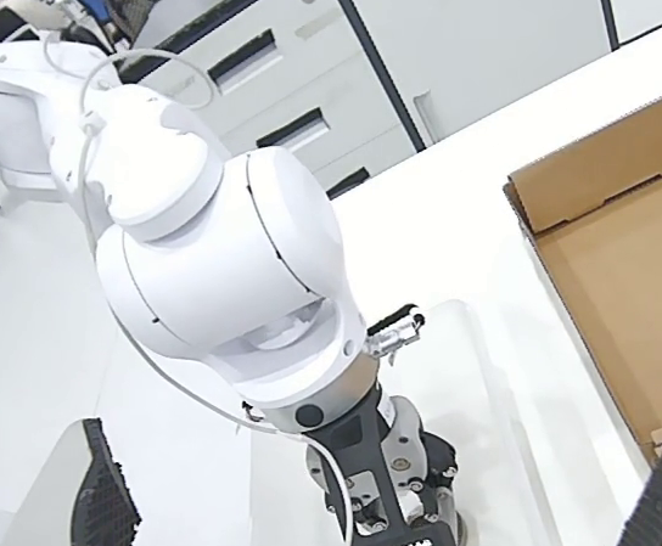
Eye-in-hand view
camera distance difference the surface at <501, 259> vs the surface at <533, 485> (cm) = 19
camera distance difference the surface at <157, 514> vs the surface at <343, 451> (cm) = 136
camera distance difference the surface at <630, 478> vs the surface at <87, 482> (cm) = 26
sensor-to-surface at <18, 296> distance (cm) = 335
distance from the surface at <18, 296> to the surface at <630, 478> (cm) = 353
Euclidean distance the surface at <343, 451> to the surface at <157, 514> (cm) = 157
